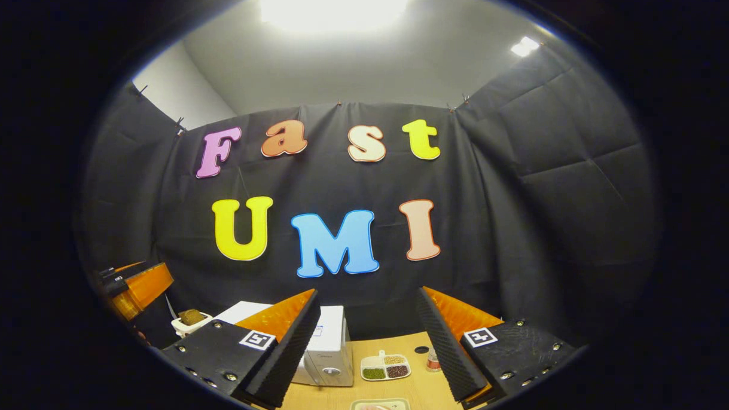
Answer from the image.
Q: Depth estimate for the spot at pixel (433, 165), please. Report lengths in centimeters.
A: approximately 89.3 centimeters
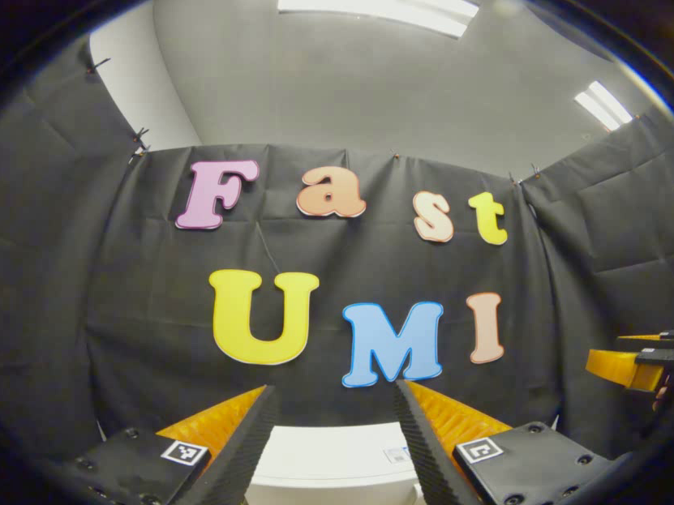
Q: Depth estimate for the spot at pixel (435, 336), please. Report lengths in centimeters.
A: approximately 81.2 centimeters
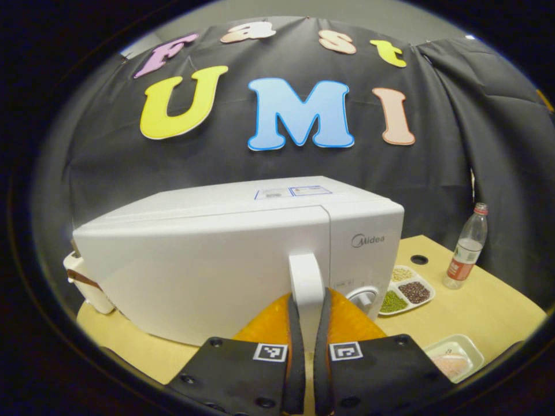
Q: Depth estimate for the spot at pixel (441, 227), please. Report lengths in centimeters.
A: approximately 64.5 centimeters
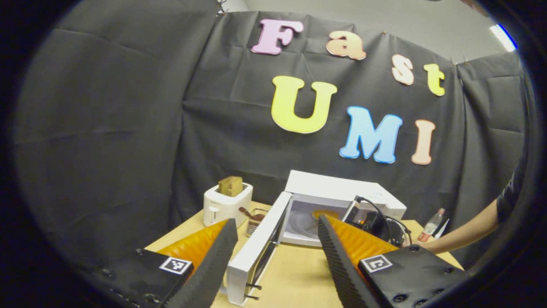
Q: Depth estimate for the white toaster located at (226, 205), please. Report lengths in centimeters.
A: approximately 55.3 centimeters
